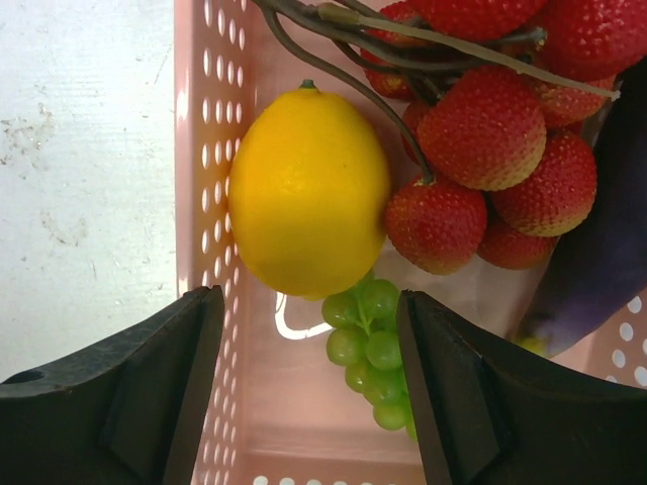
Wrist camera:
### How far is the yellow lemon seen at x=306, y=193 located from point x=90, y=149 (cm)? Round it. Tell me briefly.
Somewhere around 13 cm.

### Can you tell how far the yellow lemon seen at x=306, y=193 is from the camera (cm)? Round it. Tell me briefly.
16 cm or so.

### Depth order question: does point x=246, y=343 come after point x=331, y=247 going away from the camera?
Yes

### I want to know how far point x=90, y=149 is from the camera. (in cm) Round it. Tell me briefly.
About 21 cm.

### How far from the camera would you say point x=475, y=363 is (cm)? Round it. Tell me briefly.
I'd estimate 8 cm.

